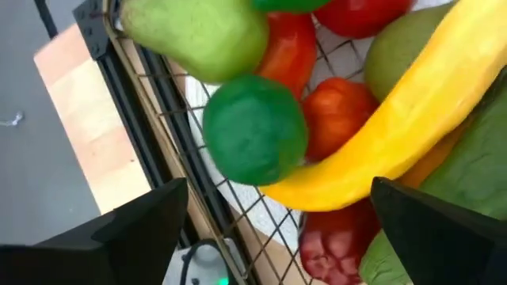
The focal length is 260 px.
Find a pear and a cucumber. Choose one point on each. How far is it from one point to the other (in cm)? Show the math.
Pear: pixel (210, 32), depth ≈ 14.1 cm
Cucumber: pixel (467, 181), depth ≈ 11.7 cm
Offset in the image plane ≈ 14.6 cm
Depth offset = 14.1 - 11.7 = 2.4 cm
Distance = sqrt(offset in the image plane^2 + depth offset^2) = sqrt(14.6^2 + 2.4^2) = 14.8 cm
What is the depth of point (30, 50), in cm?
143.2
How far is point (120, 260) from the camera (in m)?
0.06
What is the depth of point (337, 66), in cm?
23.4
